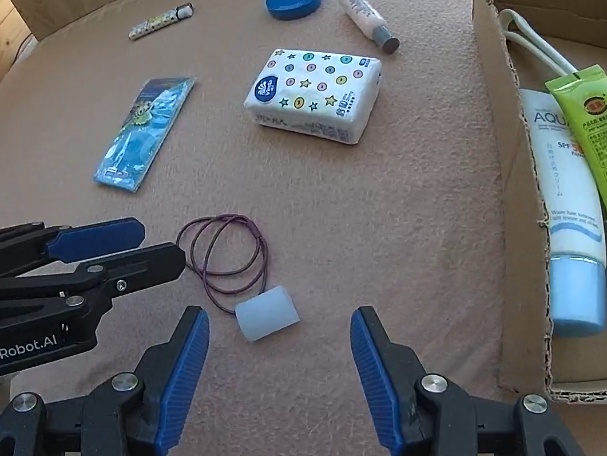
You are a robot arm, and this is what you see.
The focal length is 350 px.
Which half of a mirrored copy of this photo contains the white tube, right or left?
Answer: left
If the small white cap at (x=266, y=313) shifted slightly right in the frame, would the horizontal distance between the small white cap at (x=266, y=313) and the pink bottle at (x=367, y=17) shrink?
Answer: yes
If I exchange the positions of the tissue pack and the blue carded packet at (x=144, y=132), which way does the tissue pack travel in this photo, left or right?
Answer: left
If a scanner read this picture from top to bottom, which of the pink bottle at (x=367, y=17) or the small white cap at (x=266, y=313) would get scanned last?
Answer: the small white cap
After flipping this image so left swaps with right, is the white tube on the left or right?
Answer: left
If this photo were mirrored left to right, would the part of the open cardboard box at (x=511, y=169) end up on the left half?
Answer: yes
